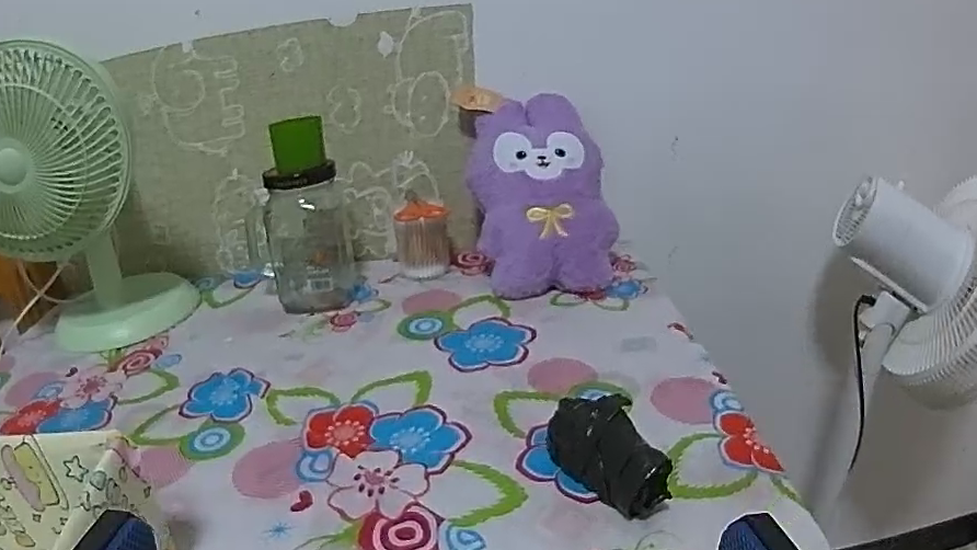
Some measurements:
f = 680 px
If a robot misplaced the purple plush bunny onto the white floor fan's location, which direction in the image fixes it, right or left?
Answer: Left
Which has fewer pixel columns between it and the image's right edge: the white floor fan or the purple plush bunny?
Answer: The white floor fan
